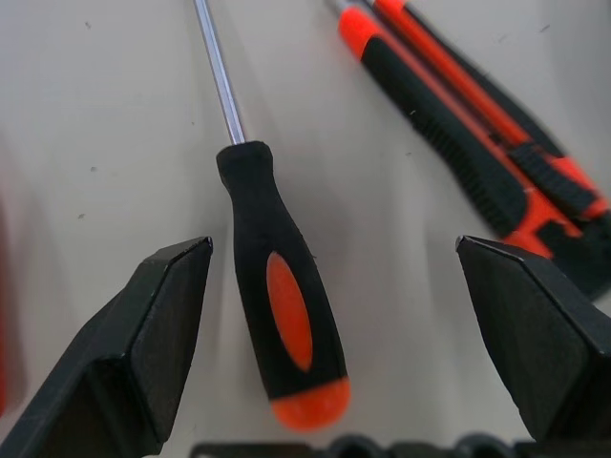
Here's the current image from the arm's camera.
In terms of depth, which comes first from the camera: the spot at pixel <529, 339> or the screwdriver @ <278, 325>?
The spot at pixel <529, 339>.

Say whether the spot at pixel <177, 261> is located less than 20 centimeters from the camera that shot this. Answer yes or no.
Yes.

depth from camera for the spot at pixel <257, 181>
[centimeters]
11.3 centimeters.

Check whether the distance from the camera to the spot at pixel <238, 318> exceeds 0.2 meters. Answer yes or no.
No.

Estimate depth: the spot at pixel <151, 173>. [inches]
4.7 inches.

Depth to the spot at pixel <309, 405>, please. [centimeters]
9.4 centimeters.

